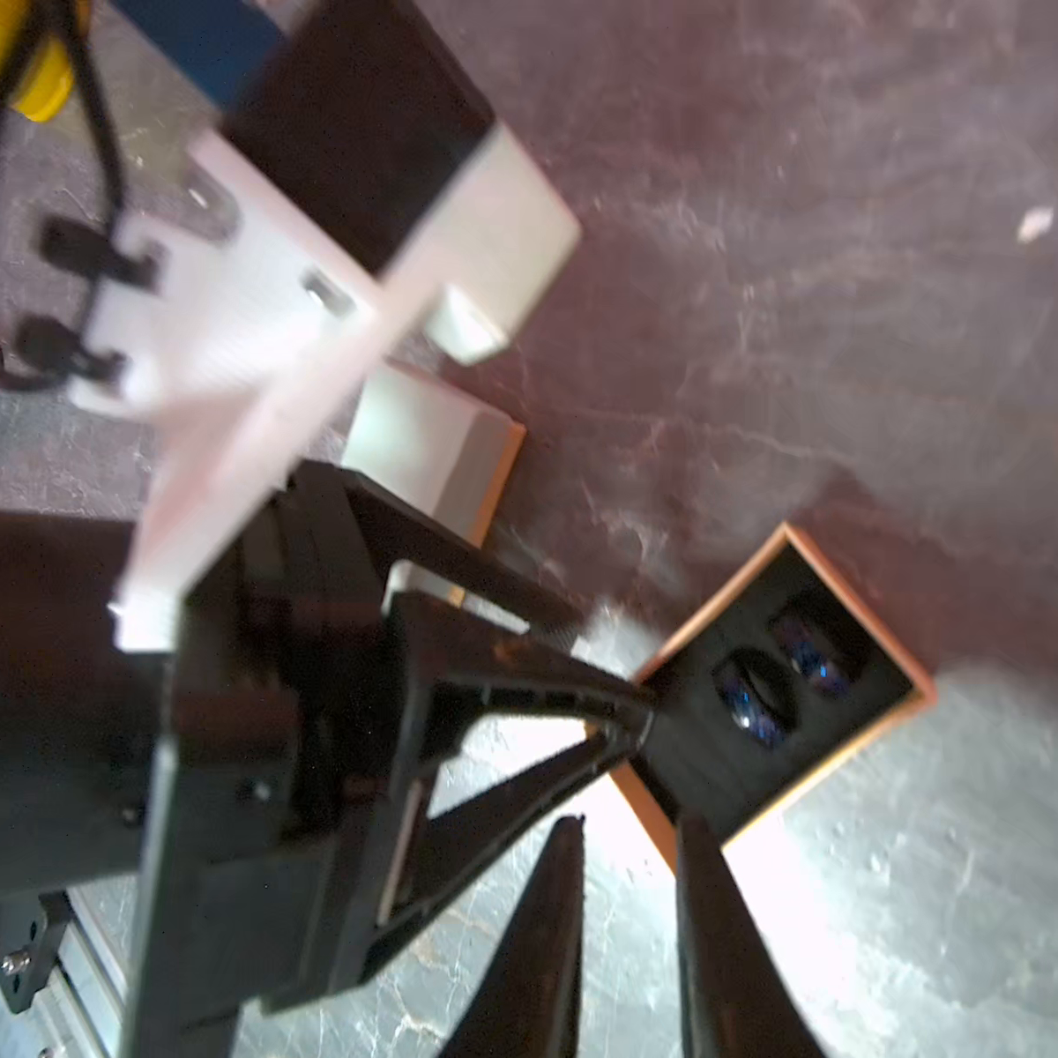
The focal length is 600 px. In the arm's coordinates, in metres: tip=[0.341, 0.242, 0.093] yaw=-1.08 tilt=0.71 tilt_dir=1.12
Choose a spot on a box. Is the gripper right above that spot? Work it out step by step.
Box: at (704, 765)
Where the gripper would land: (738, 751)
Error right in the picture: about -0.009 m
Error up in the picture: about -0.004 m
Picture right, in the arm's axes = (cos(yaw), sin(yaw)) = (cos(-1.08), sin(-1.08)) = (0.471, -0.882)
Picture up, in the arm's axes = (-sin(yaw), cos(yaw)) = (0.882, 0.471)
Move = error right * picture right + error up * picture up = -0.009 * (0.471, -0.882) + (-0.004) * (0.882, 0.471) = (-0.008, 0.006) m
Goal = tip + move = (0.341, 0.242) + (-0.008, 0.006) = (0.333, 0.248) m
Distance to move = sqrt((-0.008)^2 + 0.006^2) = 0.010 m
Lined up (within 0.02 m)? 0.010 < 0.02, so yes
